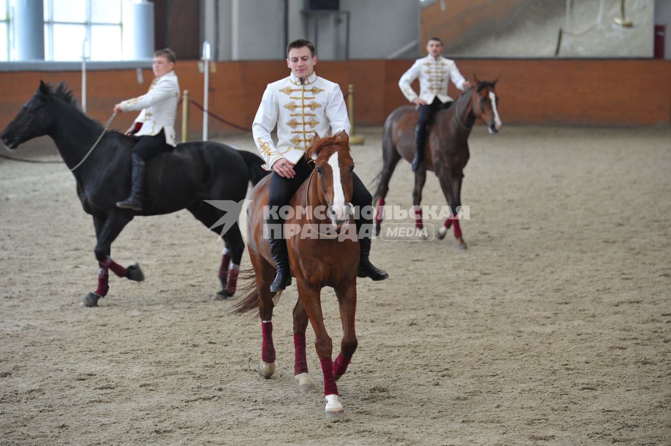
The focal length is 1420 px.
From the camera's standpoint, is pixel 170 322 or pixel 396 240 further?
pixel 396 240

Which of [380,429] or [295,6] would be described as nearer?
[380,429]

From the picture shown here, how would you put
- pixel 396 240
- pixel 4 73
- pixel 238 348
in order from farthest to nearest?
pixel 4 73, pixel 396 240, pixel 238 348

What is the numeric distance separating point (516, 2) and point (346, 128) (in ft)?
100

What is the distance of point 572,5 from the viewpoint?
3697 centimetres

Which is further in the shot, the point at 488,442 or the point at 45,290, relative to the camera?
the point at 45,290

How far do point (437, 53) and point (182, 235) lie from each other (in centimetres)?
357

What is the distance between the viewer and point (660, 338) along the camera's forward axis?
31.3 ft

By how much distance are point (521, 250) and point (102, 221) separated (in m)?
4.96

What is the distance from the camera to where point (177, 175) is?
11547 millimetres

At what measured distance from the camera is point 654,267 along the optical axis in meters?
13.3

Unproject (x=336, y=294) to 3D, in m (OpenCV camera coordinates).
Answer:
(0.01, 0.39, 7.66)

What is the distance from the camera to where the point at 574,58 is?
121 feet

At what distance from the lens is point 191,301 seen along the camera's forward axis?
11.4m

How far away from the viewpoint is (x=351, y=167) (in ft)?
22.2

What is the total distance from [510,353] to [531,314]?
1679 millimetres

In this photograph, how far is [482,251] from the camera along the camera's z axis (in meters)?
14.8

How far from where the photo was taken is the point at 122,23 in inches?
1113

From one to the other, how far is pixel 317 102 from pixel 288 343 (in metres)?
2.20

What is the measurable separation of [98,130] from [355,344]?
15.9ft

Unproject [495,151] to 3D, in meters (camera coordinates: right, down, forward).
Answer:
(3.33, -1.49, 29.58)

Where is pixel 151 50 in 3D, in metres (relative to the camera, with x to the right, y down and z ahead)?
(-3.78, -3.55, 29.12)

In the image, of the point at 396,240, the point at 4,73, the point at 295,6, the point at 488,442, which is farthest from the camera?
the point at 295,6
